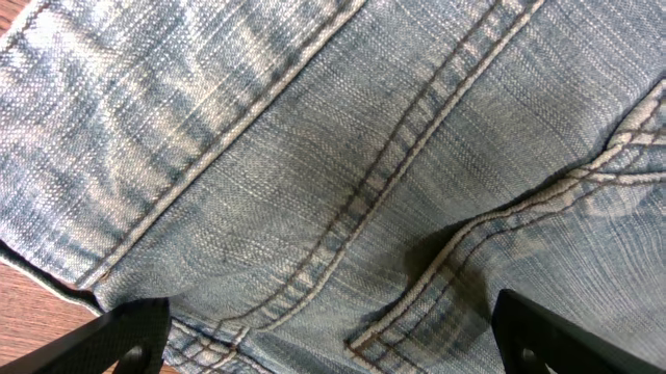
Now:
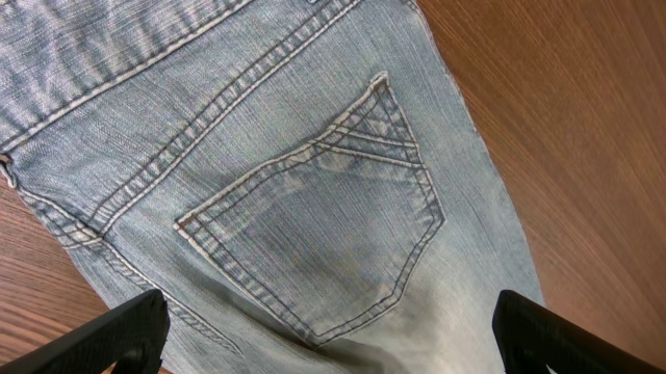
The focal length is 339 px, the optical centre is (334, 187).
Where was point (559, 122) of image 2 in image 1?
out of view
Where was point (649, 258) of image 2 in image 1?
out of view
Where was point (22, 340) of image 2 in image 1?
out of view
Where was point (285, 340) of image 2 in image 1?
out of view
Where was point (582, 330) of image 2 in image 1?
on the gripper
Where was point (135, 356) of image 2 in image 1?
on the gripper
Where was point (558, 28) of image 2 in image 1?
out of view
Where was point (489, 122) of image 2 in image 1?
out of view
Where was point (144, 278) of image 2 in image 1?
out of view
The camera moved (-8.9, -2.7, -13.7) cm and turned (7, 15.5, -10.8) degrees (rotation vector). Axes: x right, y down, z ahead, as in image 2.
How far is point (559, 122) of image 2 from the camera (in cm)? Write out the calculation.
Same point in image 1: out of view, so can't triangulate
Estimated depth ≈ 26.8 cm
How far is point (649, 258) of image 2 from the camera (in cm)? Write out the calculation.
Same point in image 1: out of view, so can't triangulate
Estimated depth ≈ 36.8 cm
